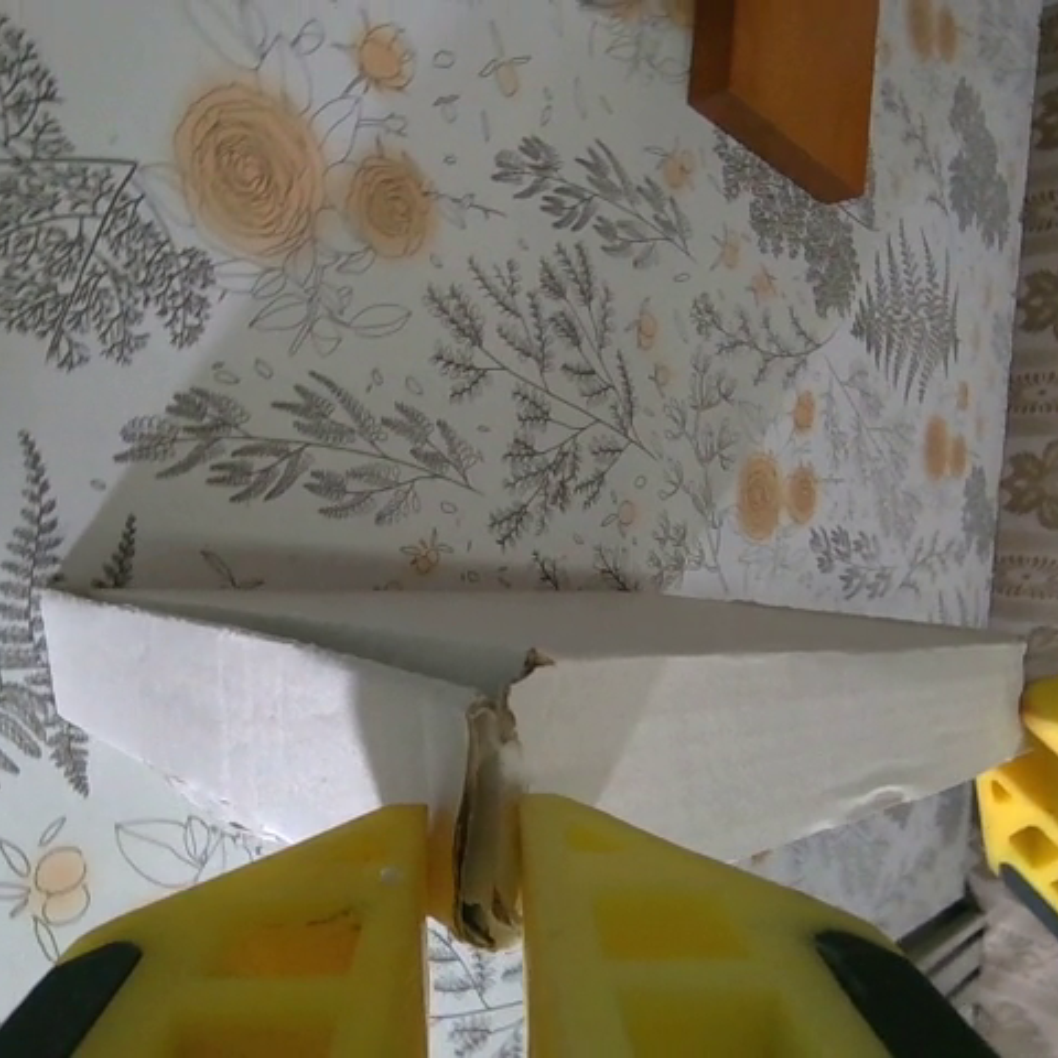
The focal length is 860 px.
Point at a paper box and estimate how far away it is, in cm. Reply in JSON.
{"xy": [739, 728], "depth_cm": 13.7}
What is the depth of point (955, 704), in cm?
19.2
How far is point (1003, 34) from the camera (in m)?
0.565
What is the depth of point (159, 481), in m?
0.195
